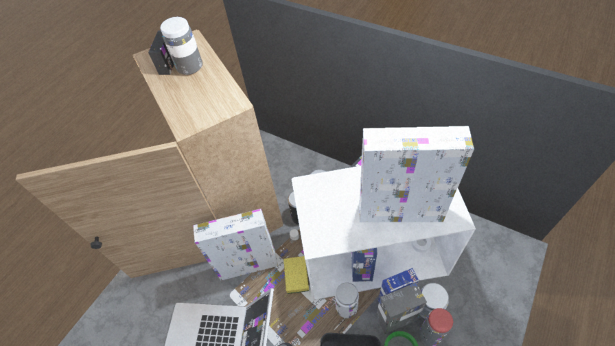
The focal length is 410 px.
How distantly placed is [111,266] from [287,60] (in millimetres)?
1417

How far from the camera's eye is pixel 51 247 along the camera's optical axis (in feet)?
7.023

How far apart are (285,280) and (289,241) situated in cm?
13.3

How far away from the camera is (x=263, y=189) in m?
1.169

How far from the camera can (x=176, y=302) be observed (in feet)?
4.130

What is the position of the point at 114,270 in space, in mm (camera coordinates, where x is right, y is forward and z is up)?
(-957, 2042, -483)

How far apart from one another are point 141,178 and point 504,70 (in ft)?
2.950

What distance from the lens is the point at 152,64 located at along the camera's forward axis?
3.370 feet

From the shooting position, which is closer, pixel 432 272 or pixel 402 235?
pixel 402 235

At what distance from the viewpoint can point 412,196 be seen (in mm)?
917

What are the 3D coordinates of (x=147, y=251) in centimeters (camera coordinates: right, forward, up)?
(-46.6, 119.8, -22.9)

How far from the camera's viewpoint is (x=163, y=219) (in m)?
1.081

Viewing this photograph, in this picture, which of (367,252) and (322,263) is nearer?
(367,252)

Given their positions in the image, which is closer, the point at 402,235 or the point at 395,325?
the point at 402,235

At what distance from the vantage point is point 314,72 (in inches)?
53.14

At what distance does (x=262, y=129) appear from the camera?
70.66 inches

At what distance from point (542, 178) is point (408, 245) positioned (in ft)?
1.440
